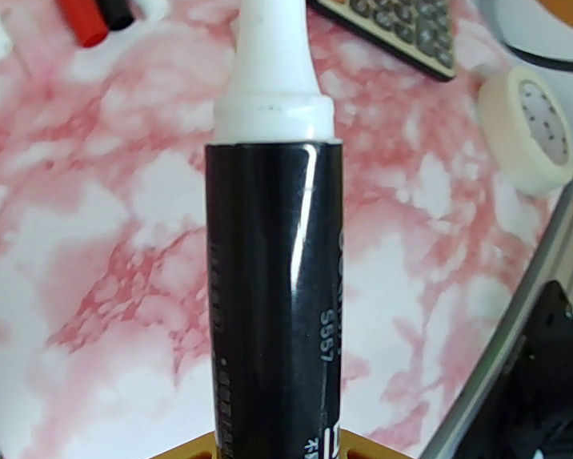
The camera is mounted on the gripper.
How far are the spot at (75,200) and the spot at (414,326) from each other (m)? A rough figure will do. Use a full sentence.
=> The distance of the spot at (75,200) from the spot at (414,326) is about 0.20 m.
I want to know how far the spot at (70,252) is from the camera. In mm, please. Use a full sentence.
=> The range from the camera to the spot at (70,252) is 214 mm.
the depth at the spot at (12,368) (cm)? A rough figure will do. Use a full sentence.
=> The range from the camera to the spot at (12,368) is 19 cm.
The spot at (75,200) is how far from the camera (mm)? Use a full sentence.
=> Looking through the camera, the spot at (75,200) is about 222 mm away.
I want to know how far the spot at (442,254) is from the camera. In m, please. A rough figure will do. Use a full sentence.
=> Measured from the camera, the spot at (442,254) is 0.35 m away.
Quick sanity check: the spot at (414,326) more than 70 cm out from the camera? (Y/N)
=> N.
